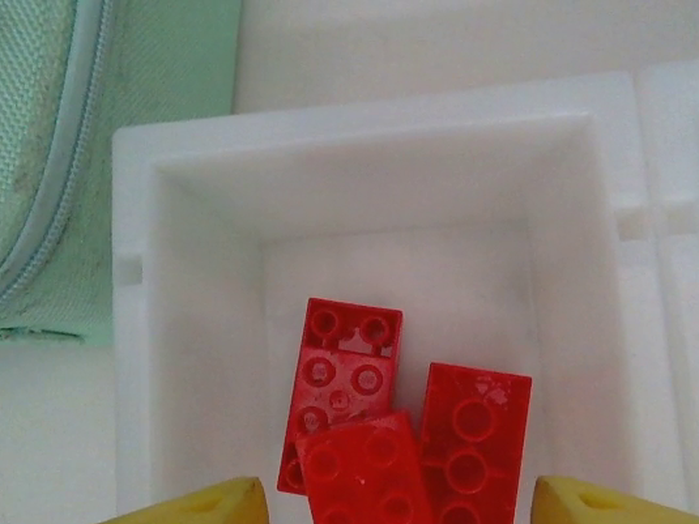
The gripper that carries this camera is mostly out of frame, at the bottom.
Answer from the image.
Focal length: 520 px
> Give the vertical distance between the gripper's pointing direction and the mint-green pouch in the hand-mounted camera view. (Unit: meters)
up 0.055
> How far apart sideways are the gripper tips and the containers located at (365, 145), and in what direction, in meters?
left 0.008
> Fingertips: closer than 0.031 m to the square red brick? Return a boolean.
false
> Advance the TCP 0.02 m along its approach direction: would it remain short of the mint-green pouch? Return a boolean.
true
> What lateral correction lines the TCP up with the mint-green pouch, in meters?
left 0.078
